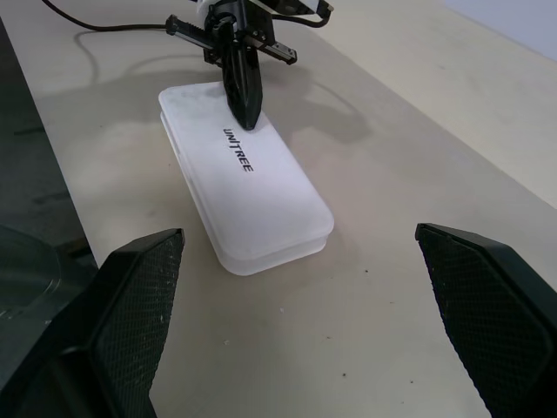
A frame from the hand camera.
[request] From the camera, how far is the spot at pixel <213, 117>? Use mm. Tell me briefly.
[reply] About 276 millimeters from the camera.
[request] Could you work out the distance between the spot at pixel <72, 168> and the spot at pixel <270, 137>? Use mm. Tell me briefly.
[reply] About 156 millimeters apart.
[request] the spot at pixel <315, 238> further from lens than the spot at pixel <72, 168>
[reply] No.
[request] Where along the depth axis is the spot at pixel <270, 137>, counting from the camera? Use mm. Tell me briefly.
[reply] 271 millimeters or so.
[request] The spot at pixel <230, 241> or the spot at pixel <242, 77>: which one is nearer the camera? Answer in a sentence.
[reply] The closer one is the spot at pixel <230, 241>.
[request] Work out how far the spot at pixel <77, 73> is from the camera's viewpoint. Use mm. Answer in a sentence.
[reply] Its depth is about 341 millimeters.
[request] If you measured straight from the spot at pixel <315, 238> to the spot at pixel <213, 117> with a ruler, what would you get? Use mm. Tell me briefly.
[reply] Best guess: 133 millimeters.
